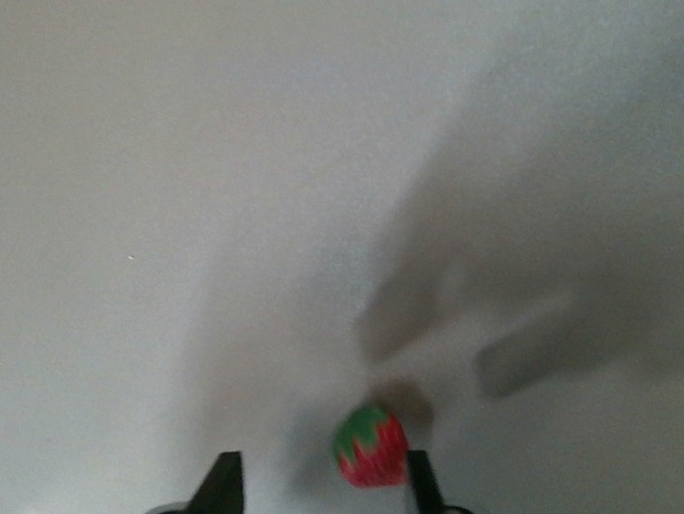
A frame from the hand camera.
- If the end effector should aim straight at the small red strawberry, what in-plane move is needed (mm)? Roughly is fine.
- Right: 16 mm, up: 5 mm
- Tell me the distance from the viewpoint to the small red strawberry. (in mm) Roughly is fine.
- Approximately 176 mm
